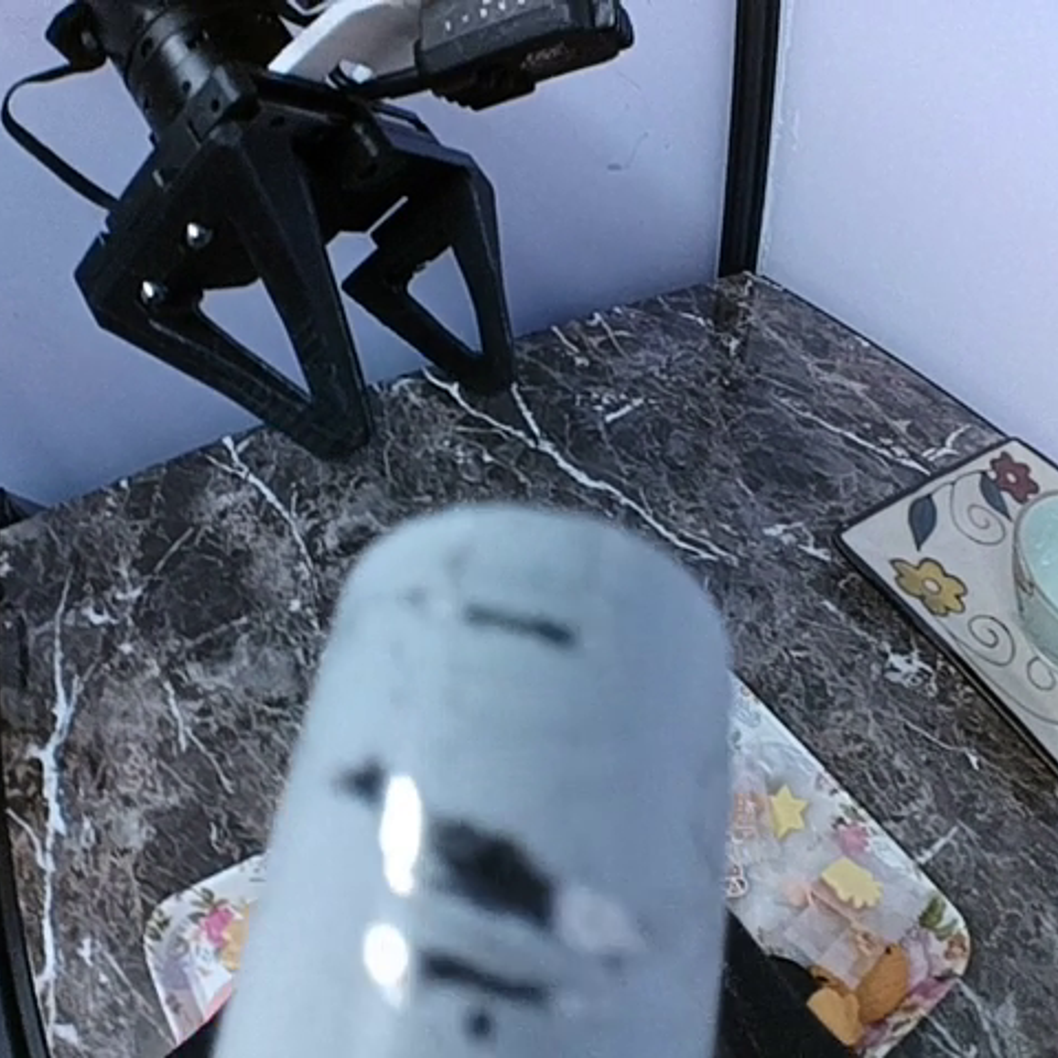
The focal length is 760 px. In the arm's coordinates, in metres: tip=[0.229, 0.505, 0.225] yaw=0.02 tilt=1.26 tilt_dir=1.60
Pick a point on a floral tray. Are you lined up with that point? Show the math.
Floral tray: at (935, 545)
Where the gripper would land if lowered straight down: below the image
Offset right in the image ≈ 0.250 m
Offset up in the image ≈ 0.259 m
Image right, in the arm's axes = (cos(yaw), sin(yaw)) = (cos(0.02), sin(0.02)) = (1.000, 0.020)
Image up, in the arm's axes = (-sin(yaw), cos(yaw)) = (-0.020, 1.000)
Move = offset right · image right + offset up · image up = 0.250 · (1.000, 0.020) + 0.259 · (-0.020, 1.000) = (0.245, 0.264) m
Goal = tip + move = (0.229, 0.505) + (0.245, 0.264) = (0.474, 0.769) m
Length of the move = √(0.245² + 0.264²) = 0.360 m
Lined up (within 0.02 m)? 0.360 ≥ 0.02, so no
